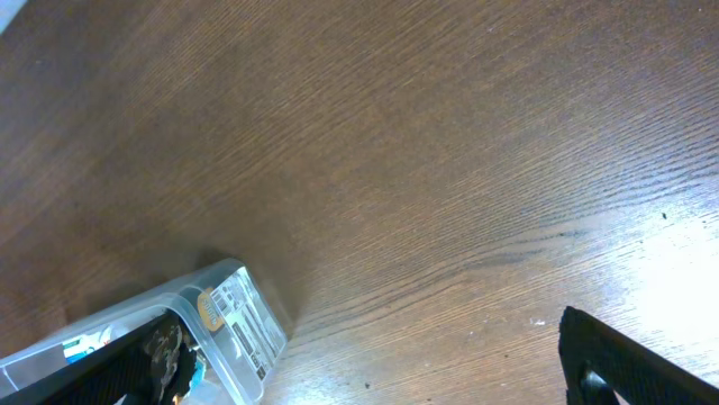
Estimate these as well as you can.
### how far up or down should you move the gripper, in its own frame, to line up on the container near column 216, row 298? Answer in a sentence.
The gripper's vertical error to the container near column 216, row 298, expressed in its own frame, is 12.3 cm down.

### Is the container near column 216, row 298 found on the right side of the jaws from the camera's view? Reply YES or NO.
NO.

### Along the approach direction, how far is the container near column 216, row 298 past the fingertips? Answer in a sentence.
The axial distance from the jaws to the container near column 216, row 298 is 16.2 cm.

